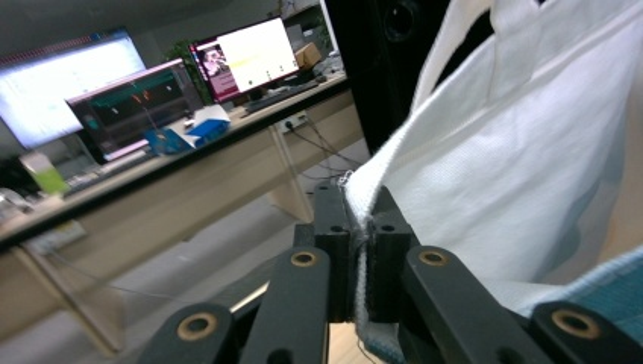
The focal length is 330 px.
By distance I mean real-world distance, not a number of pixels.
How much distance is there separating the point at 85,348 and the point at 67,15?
2.66m

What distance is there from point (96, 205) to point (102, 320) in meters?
0.57

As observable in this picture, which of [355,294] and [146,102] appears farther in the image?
[146,102]

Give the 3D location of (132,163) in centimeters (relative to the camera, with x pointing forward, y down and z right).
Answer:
(157.7, -8.9, -90.4)

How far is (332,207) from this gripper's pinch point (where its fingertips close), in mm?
21

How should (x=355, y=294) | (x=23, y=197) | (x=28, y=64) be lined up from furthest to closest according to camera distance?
(x=28, y=64) → (x=23, y=197) → (x=355, y=294)

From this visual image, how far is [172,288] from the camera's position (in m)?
1.80

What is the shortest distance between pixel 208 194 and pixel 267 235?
0.64 m

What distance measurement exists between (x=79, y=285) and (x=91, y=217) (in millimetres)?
293

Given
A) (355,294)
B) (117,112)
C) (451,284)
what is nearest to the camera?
(451,284)

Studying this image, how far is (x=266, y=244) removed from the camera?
196.6 centimetres

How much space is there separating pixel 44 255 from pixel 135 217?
33.5cm

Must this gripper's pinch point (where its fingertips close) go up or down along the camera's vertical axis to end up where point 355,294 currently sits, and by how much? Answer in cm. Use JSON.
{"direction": "down", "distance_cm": 2.3}

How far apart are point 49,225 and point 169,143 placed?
53.2cm

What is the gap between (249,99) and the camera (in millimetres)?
2013

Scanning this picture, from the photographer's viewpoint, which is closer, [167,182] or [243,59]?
[167,182]

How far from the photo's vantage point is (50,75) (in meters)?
2.58

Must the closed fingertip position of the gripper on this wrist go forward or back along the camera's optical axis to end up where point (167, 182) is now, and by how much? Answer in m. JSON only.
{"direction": "forward", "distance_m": 1.300}

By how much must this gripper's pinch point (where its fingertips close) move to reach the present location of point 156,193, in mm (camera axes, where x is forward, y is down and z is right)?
(1286, 45, -707)

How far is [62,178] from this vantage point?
176.3cm

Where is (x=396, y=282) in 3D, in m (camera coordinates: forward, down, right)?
(0.080, 0.025, 0.019)

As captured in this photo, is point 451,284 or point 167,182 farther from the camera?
point 167,182

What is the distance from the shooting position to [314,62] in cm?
207.2

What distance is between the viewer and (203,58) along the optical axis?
1.84 meters

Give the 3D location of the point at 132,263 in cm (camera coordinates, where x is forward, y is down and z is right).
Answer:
(141.1, 35.4, -81.0)

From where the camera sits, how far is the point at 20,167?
1653 mm

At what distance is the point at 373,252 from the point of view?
0.263 feet
